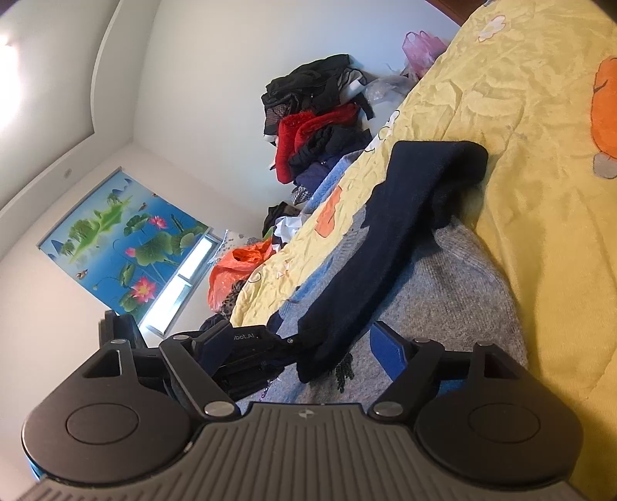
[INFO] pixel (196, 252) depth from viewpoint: 2.58 m
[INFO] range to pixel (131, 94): 2.30 m
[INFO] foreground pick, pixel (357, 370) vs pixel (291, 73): pixel (357, 370)
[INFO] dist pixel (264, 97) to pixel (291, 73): 0.27 m
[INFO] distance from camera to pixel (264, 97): 1.86 m
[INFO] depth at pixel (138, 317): 2.02 m
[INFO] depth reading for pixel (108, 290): 1.98 m
